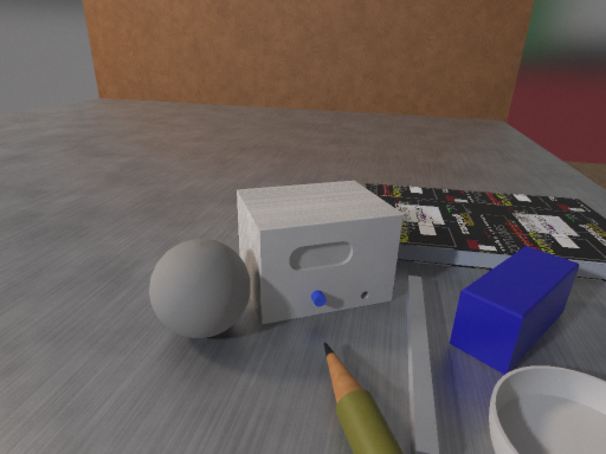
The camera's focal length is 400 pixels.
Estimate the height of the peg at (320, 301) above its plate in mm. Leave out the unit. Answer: 6
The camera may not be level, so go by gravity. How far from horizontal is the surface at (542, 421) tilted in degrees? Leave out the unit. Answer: 0
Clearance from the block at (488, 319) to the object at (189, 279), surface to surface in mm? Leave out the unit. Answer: 118
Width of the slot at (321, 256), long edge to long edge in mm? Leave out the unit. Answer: 17
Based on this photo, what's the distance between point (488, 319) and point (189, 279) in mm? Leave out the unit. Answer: 158
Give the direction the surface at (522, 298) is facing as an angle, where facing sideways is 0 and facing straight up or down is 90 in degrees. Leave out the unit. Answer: 90
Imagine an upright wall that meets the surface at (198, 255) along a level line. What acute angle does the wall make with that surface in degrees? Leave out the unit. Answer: 69
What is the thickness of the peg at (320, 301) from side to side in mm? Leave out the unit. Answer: 8
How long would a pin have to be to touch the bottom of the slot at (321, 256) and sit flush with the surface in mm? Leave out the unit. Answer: 3
